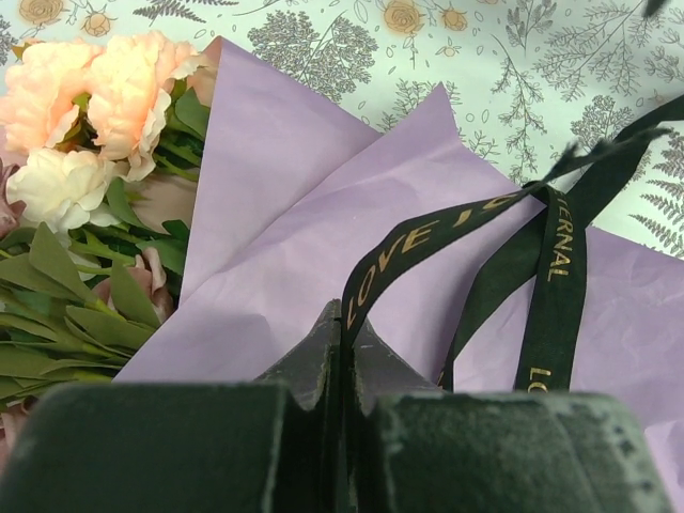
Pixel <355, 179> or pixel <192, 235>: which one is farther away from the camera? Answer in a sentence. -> It's pixel <355, 179>.
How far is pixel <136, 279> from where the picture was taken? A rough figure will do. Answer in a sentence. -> It's roughly 0.18m from the lens.
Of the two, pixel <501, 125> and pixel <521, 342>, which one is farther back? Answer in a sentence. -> Pixel <501, 125> is further away.
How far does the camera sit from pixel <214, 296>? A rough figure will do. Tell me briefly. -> Roughly 0.18m.
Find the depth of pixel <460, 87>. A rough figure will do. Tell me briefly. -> Looks like 0.29m.
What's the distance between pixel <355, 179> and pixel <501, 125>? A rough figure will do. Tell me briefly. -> Straight line: 0.13m.
